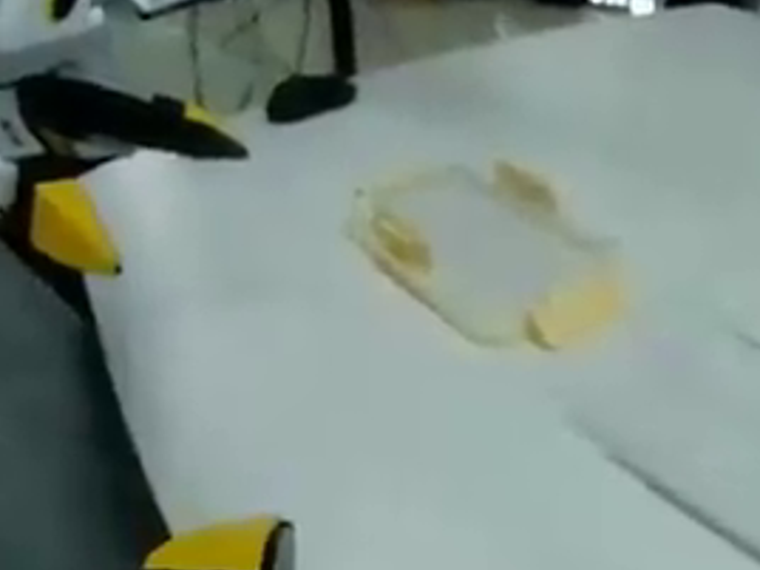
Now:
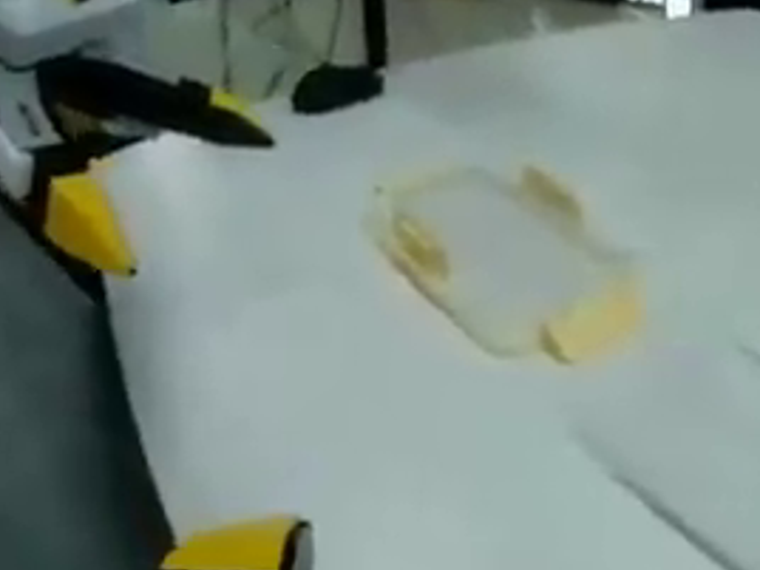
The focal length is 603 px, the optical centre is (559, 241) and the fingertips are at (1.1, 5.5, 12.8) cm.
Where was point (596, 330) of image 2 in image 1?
[578, 316]
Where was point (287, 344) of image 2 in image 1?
[273, 344]
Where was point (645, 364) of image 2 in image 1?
[629, 347]
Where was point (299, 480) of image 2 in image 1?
[288, 475]
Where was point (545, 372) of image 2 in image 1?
[530, 360]
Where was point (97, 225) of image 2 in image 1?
[82, 227]
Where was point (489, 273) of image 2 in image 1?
[470, 267]
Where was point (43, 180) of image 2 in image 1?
[28, 186]
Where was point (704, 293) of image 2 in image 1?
[684, 277]
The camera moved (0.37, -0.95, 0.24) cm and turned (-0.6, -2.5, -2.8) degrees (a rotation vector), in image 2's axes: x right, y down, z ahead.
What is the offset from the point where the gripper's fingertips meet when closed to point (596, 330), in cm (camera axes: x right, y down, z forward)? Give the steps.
Same point in image 1: (578, 316)
Lens distortion: small
With the camera's turn undone = (578, 316) rotated by (0.6, 2.5, 2.8) degrees = (601, 311)
Parallax in y = 311 - 330 = -19 px
Pixels from centre = 311 - 241 = 70 px
Depth = (focal length * move down - pixels from centre * move ahead) / parallax = (603 * (-0.95) - 70 * 0.24) / (-19) = (-572.85 - 16.8) / (-19) = -589.65 / (-19) = 31.0 cm
Right of the camera = (x - centre x) * depth / focal length = (596 - 559) * 31.0 / 603 = 1.9 cm
Down from the camera = (y - centre y) * depth / focal length = (330 - 241) * 31.0 / 603 = 4.6 cm
From the fingertips = (right, down, depth) - fingertips = (1.9, 4.6, 31.0) - (1.1, 5.5, 12.8) = (0.8, -0.9, 18.2) cm
Between the fingers? no
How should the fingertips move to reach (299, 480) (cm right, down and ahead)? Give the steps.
Same point in image 1: (288, 475)
Lens distortion: too large to triangulate
Depth ~ 22.8 cm
Right of the camera ~ -11.2 cm
Down from the camera ~ 10.3 cm
From the fingertips = (right, down, depth) - fingertips = (-11.2, 10.3, 22.8) - (1.1, 5.5, 12.8) = (-12.3, 4.8, 10.0) cm
Between the fingers? no
